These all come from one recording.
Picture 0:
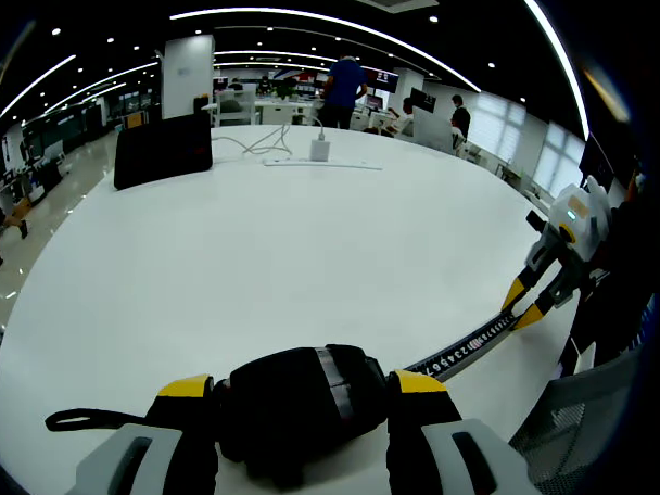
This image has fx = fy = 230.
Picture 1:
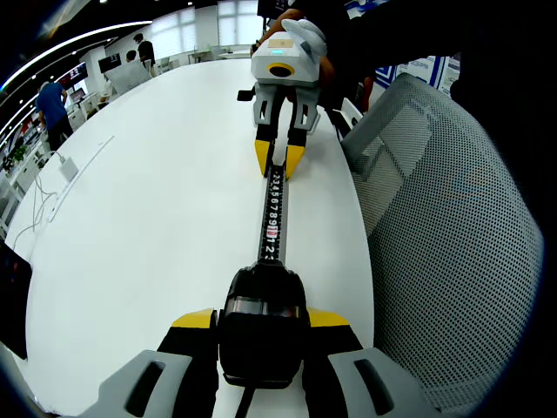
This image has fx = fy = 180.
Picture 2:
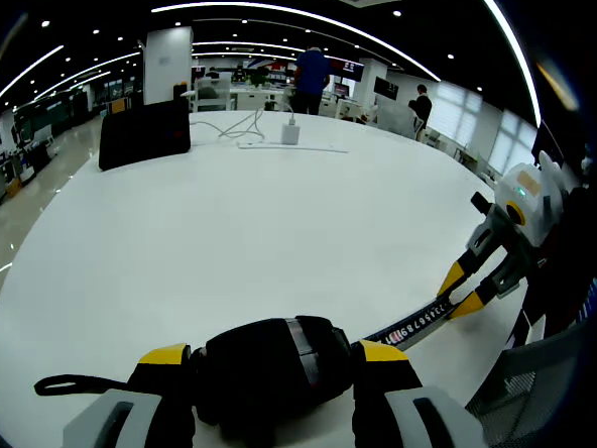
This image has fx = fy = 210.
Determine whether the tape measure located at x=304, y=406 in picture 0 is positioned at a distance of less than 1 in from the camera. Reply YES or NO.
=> NO
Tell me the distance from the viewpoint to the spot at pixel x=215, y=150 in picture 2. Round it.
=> Looking through the camera, the spot at pixel x=215, y=150 in picture 2 is about 17 in away.
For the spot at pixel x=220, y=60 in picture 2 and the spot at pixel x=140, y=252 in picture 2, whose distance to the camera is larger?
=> Comparing how far the spot at pixel x=220, y=60 in picture 2 and the spot at pixel x=140, y=252 in picture 2 are from the camera, the farther is the spot at pixel x=220, y=60 in picture 2.
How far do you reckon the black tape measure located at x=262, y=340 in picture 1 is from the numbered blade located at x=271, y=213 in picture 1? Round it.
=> The vector from the black tape measure located at x=262, y=340 in picture 1 to the numbered blade located at x=271, y=213 in picture 1 has a length of 6 in.
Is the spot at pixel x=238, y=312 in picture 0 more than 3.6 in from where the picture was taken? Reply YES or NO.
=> YES
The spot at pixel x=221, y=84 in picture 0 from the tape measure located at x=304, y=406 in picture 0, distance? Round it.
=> The Euclidean distance from the spot at pixel x=221, y=84 in picture 0 to the tape measure located at x=304, y=406 in picture 0 measures 261 in.
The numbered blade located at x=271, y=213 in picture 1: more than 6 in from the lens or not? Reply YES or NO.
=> YES
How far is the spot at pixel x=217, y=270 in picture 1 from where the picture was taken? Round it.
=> The depth of the spot at pixel x=217, y=270 in picture 1 is 7 in.
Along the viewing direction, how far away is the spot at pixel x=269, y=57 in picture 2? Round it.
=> The range from the camera to the spot at pixel x=269, y=57 in picture 2 is 196 in.
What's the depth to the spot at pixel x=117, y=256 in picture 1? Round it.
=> The picture puts the spot at pixel x=117, y=256 in picture 1 at a depth of 7 in.
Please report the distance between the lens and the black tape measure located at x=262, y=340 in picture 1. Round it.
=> The range from the camera to the black tape measure located at x=262, y=340 in picture 1 is 3 in.
